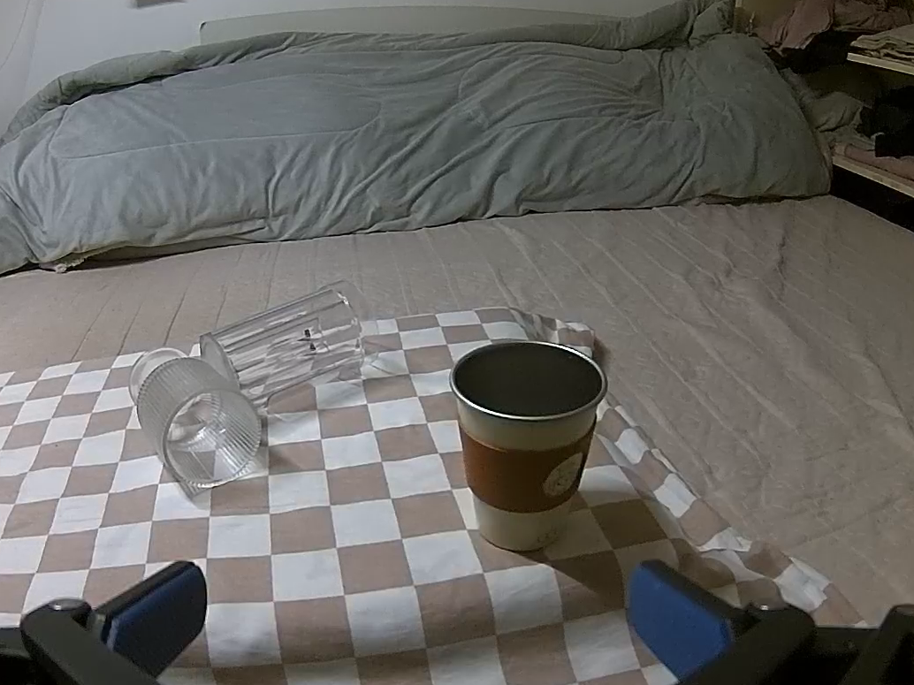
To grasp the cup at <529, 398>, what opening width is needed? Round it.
3 inches
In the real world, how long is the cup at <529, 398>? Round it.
5 inches
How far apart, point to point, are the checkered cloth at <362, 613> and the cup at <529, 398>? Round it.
6 inches
